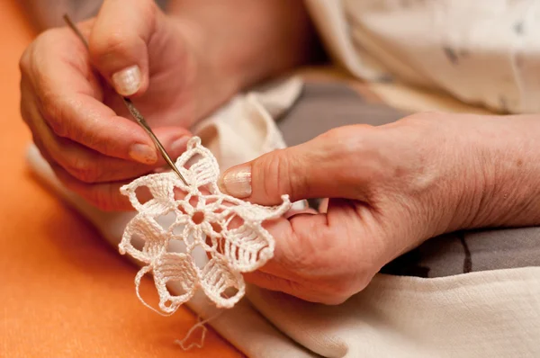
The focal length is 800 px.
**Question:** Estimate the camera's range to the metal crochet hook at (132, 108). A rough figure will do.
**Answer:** Approx. 35 centimetres

